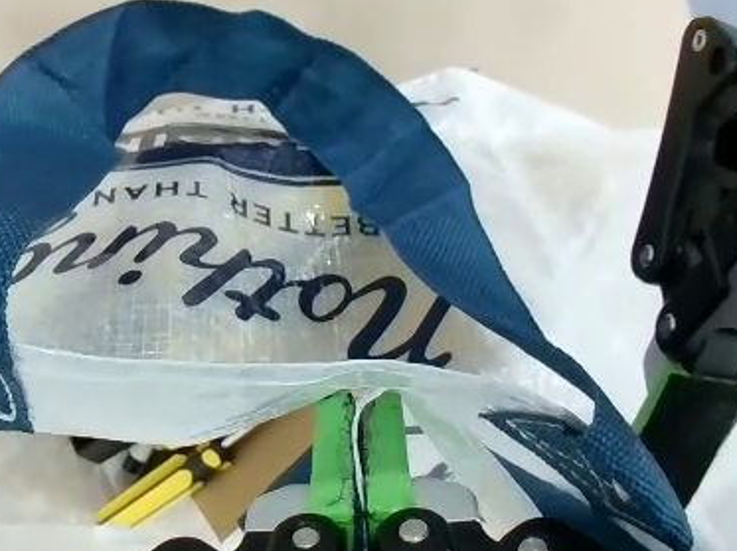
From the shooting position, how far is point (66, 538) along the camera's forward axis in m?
0.329

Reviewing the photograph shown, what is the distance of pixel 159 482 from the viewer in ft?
1.119

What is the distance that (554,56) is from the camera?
0.437m

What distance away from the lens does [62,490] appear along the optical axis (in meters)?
0.328

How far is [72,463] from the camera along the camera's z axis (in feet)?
1.085

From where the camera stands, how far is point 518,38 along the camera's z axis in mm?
427

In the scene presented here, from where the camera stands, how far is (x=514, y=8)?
1.397 feet
